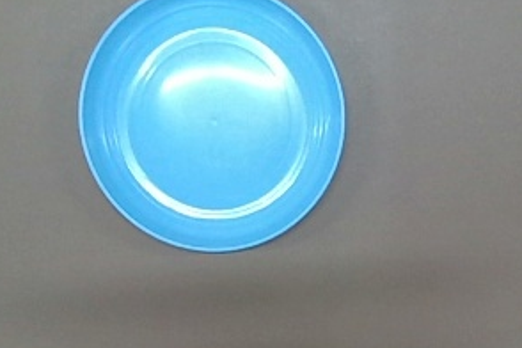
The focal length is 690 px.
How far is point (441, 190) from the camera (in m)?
0.554
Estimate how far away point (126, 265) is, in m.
0.555
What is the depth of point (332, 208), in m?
0.553
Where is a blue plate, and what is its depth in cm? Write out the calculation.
Position in the image: (210, 100)
Edge pixels: (80, 116), (343, 116)
Size in the image = 343 − 80 = 263 px
Actual size ≈ 19.7 cm
Distance = focal length × actual size / size in the image = 690 × 19.7 / 263 = 51.7 cm
